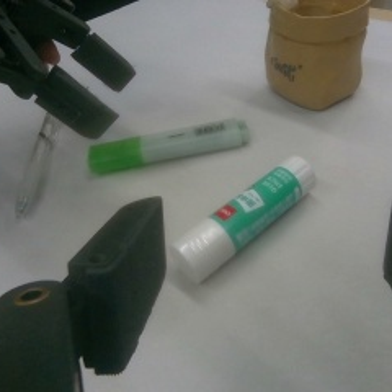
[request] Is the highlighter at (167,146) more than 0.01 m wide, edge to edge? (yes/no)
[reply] Yes
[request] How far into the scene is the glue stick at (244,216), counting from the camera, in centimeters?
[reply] 19.3 cm
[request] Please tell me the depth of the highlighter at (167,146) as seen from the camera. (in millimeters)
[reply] 268 mm
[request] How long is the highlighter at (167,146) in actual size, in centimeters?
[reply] 12.2 cm
